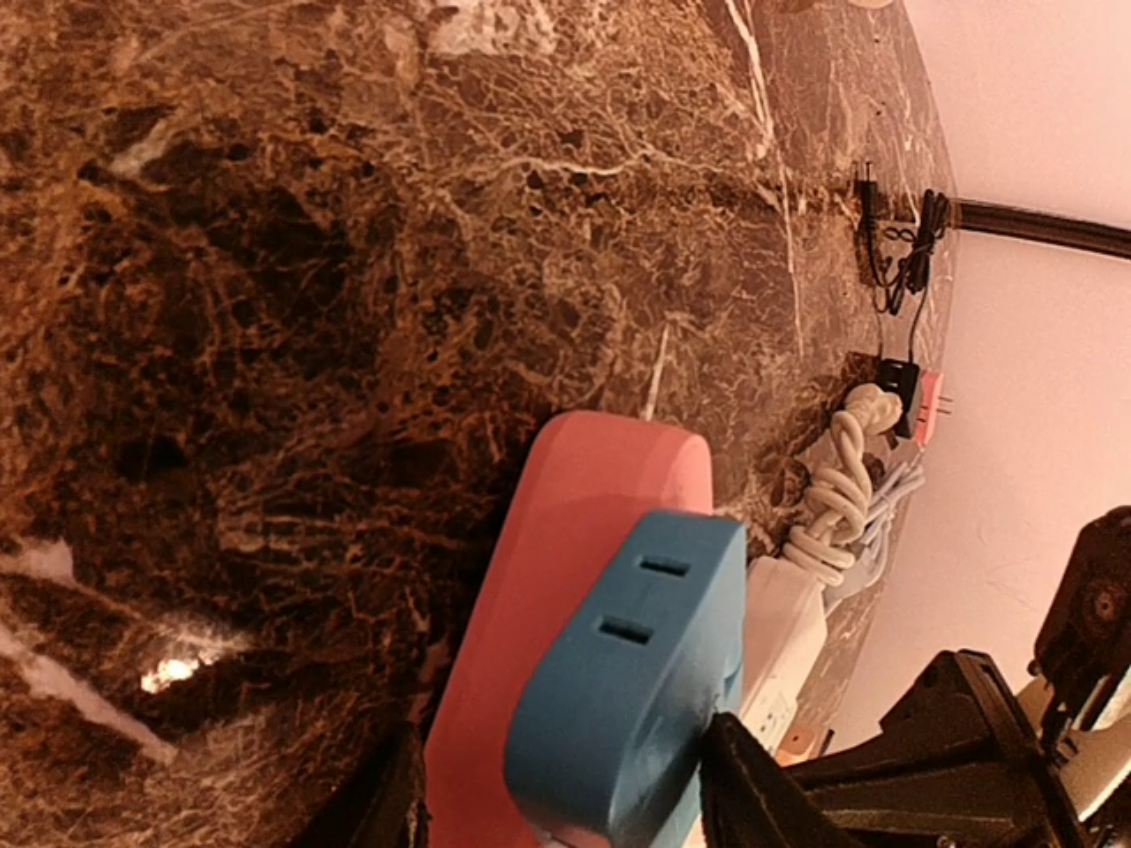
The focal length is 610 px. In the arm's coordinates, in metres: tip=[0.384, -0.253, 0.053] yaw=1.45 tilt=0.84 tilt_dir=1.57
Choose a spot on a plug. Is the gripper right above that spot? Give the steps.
Plug: at (628, 672)
Where the gripper would land: (564, 747)
Error right in the picture ≈ -0.004 m
Error up in the picture ≈ 0.029 m
Picture right, in the arm's axes = (cos(yaw), sin(yaw)) = (cos(1.45), sin(1.45)) = (0.121, 0.993)
Picture up, in the arm's axes = (-sin(yaw), cos(yaw)) = (-0.993, 0.121)
Move = error right × picture right + error up × picture up = -0.004 × (0.121, 0.993) + 0.029 × (-0.993, 0.121) = (-0.029, 0.000) m
New position = tip + move = (0.384, -0.253) + (-0.029, 0.000) = (0.355, -0.253) m
Distance to move = √((-0.029)² + 0.000²) = 0.029 m
Lined up (within 0.02 m)? 0.029 ≥ 0.02, so no
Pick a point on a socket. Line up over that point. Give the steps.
Socket: at (575, 548)
Where the gripper would land: (564, 747)
Error right in the picture ≈ 0.018 m
Error up in the picture ≈ 0.026 m
Picture right, in the arm's axes = (cos(yaw), sin(yaw)) = (cos(1.45), sin(1.45)) = (0.121, 0.993)
Picture up, in the arm's axes = (-sin(yaw), cos(yaw)) = (-0.993, 0.121)
Move = error right × picture right + error up × picture up = 0.018 × (0.121, 0.993) + 0.026 × (-0.993, 0.121) = (-0.024, 0.021) m
New position = tip + move = (0.384, -0.253) + (-0.024, 0.021) = (0.360, -0.232) m
Distance to move = √((-0.024)² + 0.021²) = 0.032 m
Lined up before the move (within 0.02 m)? 0.032 ≥ 0.02, so no
